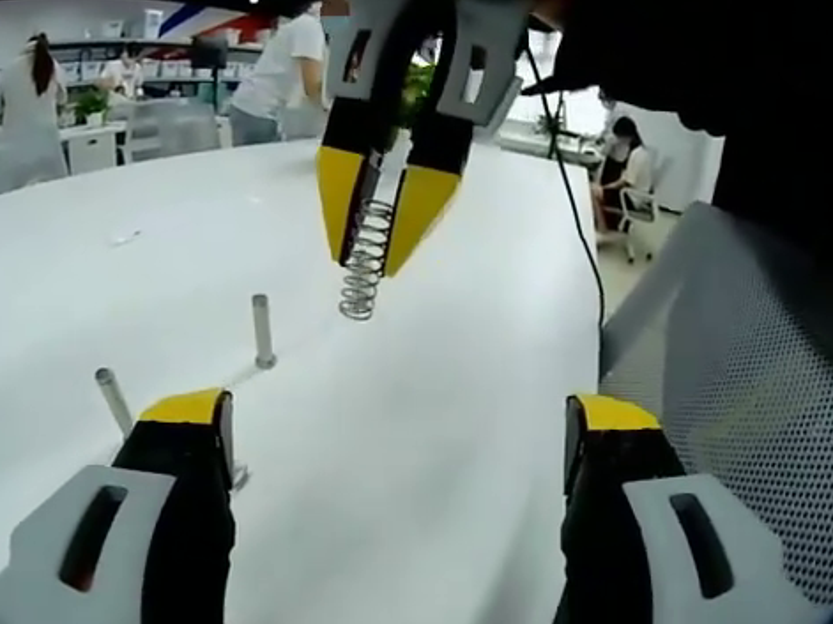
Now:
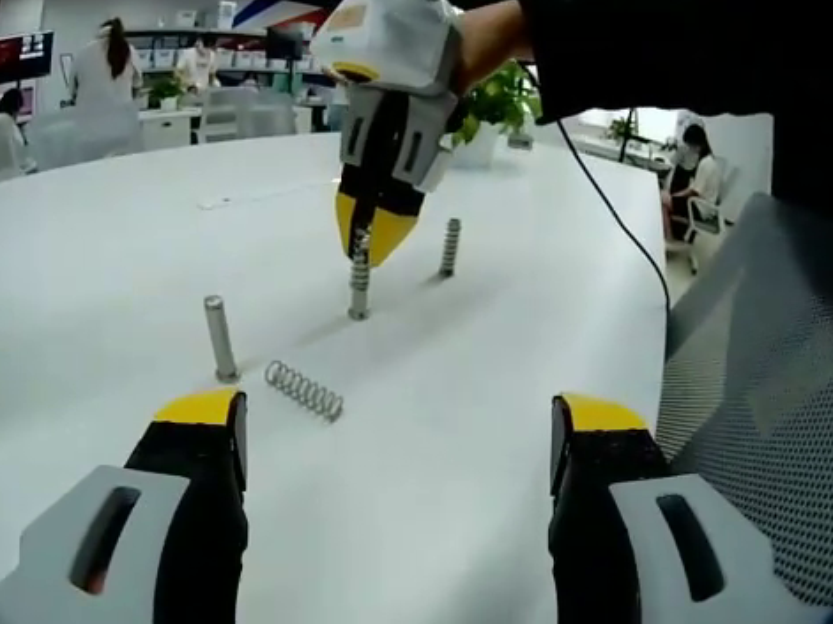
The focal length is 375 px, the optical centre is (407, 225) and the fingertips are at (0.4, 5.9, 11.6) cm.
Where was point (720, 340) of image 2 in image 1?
[658, 361]
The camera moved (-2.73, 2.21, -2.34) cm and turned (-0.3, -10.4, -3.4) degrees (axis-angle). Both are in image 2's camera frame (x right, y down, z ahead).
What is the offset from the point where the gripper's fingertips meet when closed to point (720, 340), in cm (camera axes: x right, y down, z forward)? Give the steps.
In image 1: (658, 361)
Lens distortion: noticeable, but triangulation still works here
Corrected for the turn = (658, 361) rotated by (0.3, 10.4, 3.4) degrees = (760, 399)
Parallax in y = 399 - 340 = 59 px
Pixels from centre = 399 - 225 = 174 px
Depth = (focal length * move down - pixels from centre * move ahead) / parallax = (375 * 2.21 - 174 * (-2.34)) / 59 = (828.75 - (-407.16)) / 59 = 1235.91 / 59 = 20.9 cm
Right of the camera ~ 24.9 cm
Down from the camera ~ 9.2 cm
From the fingertips = (right, down, depth) - fingertips = (24.9, 9.2, 20.9) - (0.4, 5.9, 11.6) = (24.5, 3.3, 9.3) cm
Between the fingers? no
